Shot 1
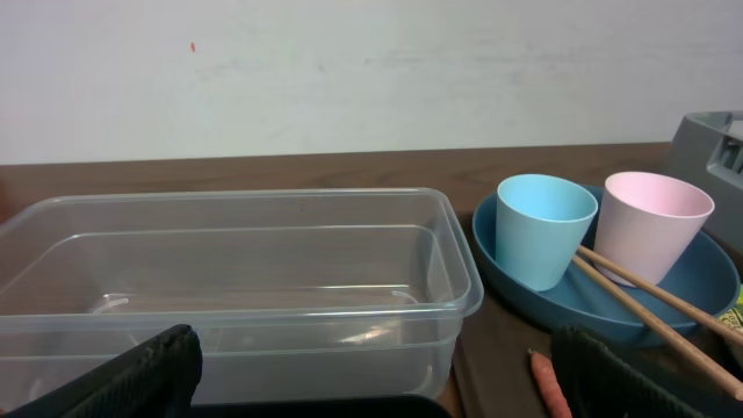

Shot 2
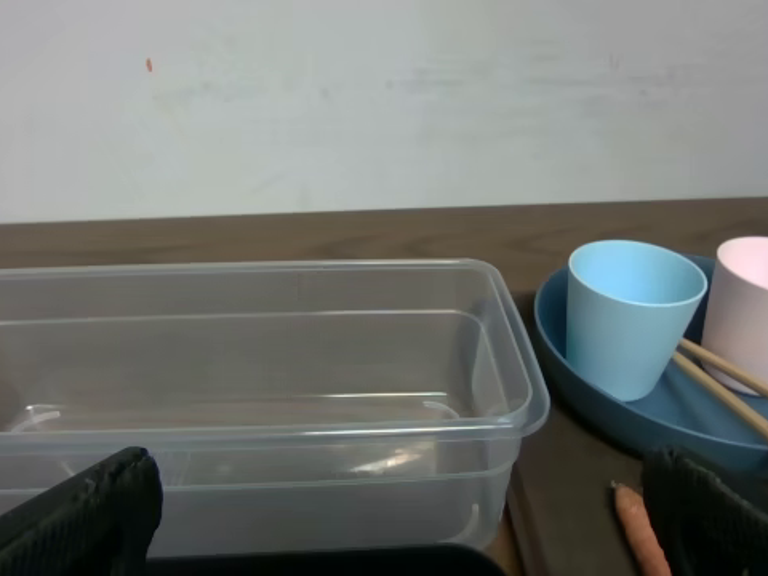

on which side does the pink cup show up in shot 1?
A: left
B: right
B
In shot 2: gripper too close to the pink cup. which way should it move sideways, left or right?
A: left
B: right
A
